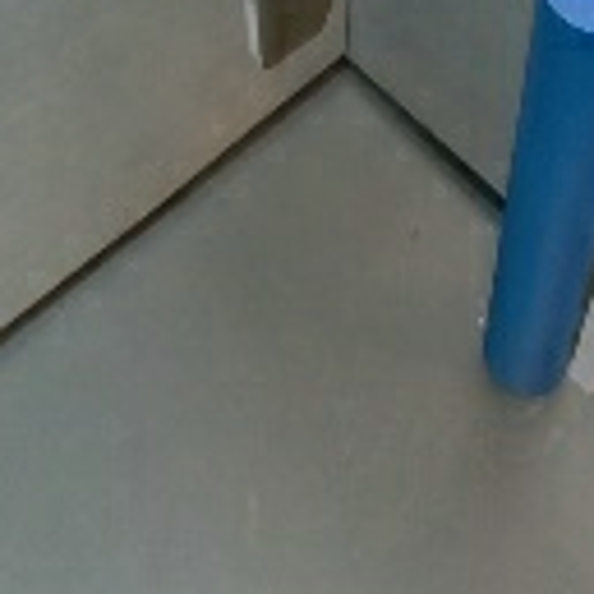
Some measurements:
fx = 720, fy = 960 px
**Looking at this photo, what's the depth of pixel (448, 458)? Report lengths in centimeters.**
Somewhere near 31.1 cm.

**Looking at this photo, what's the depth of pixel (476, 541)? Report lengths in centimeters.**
Somewhere near 29.2 cm.

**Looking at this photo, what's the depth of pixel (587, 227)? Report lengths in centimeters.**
Somewhere near 25.2 cm.

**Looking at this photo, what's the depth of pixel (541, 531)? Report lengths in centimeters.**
Somewhere near 29.1 cm.

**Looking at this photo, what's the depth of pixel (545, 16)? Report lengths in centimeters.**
Somewhere near 21.6 cm.

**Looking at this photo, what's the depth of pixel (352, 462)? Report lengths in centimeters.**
Somewhere near 31.5 cm.

